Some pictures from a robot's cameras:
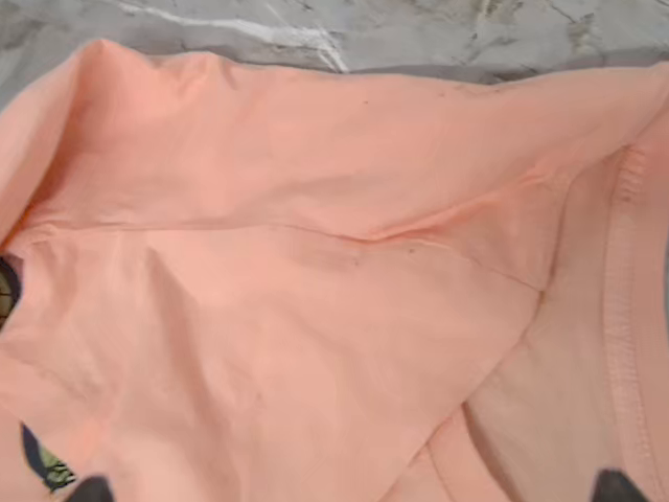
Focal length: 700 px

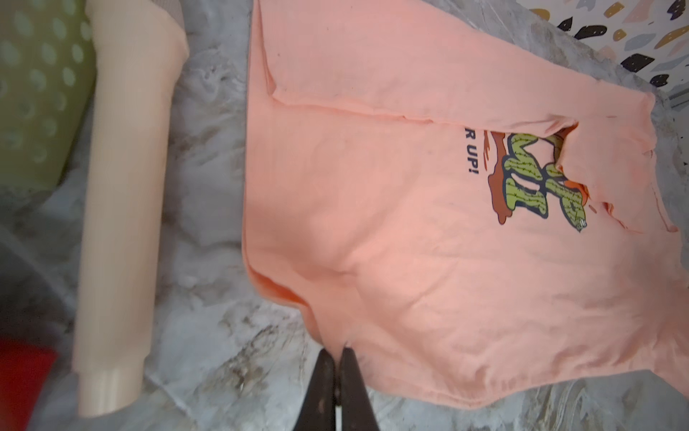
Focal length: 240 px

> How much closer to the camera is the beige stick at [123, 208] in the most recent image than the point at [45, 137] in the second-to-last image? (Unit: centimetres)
22.7 centimeters
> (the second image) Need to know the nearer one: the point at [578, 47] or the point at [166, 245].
the point at [166, 245]
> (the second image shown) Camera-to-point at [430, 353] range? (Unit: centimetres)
around 20.7 centimeters
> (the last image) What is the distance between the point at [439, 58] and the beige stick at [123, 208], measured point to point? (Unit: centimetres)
around 31.6 centimeters
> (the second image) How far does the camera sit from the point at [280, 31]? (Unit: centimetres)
around 21.2 centimeters
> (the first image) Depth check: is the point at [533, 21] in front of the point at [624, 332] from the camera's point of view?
no
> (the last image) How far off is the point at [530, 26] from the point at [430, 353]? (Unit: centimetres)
around 45.8 centimeters
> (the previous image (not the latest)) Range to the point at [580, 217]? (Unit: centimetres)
around 31.0 centimeters
